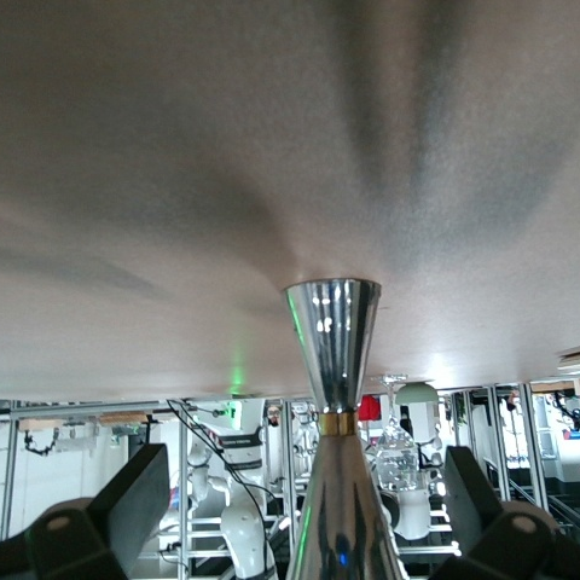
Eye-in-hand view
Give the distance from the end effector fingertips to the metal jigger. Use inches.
about 1.0in

